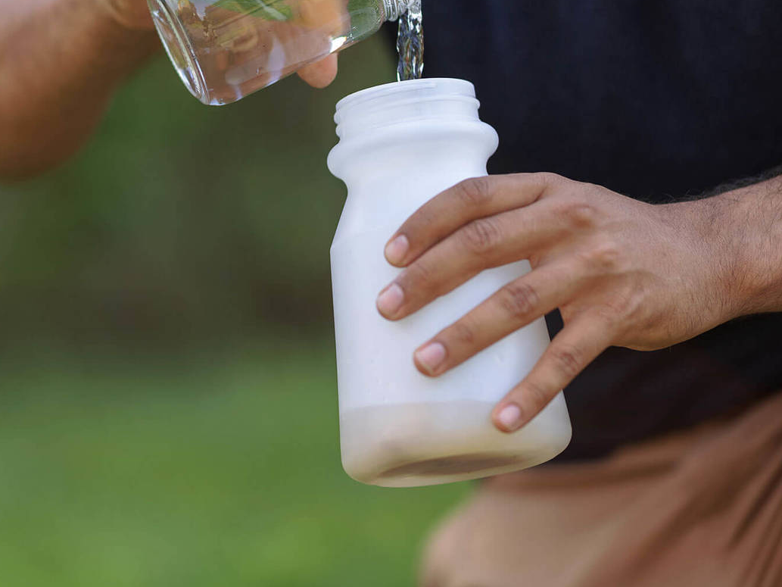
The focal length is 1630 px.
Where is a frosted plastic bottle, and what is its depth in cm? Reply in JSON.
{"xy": [377, 348], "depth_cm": 74.6}
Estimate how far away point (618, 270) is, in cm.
73.2
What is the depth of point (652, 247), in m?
0.74
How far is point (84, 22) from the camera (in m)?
1.00
